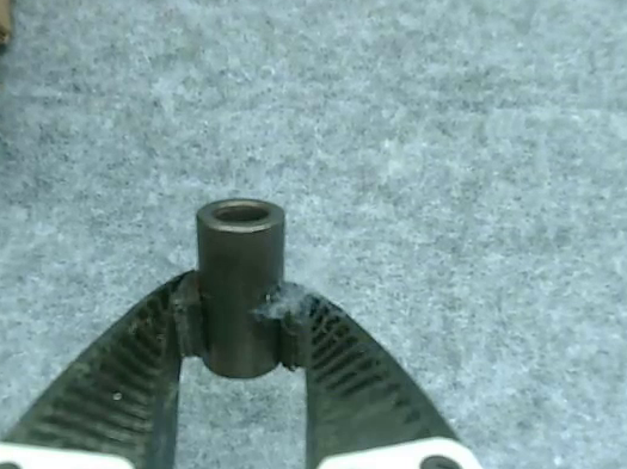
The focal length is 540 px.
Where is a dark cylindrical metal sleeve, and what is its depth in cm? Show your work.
Location: (241, 232)
Opposite edges: (240, 199), (240, 377)
Apparent span = 377 - 199 = 178 px
Real span ~ 3.8 cm
Distance = focal length * real span / apparent span = 540 * 3.8 / 178 = 11.5 cm
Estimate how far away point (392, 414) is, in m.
0.085
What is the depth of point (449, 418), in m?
0.156
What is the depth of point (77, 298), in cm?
15.7
